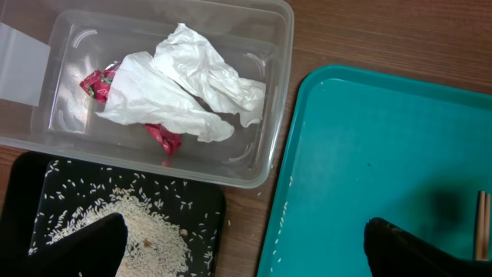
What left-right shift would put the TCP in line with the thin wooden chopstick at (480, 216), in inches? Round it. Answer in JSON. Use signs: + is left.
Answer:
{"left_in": -12}
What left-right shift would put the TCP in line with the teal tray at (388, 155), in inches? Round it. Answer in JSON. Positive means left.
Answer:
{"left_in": -7}
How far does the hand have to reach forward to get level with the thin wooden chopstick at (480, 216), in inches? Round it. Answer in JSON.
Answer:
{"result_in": 7}
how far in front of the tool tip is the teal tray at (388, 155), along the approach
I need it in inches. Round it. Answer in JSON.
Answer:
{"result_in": 8}
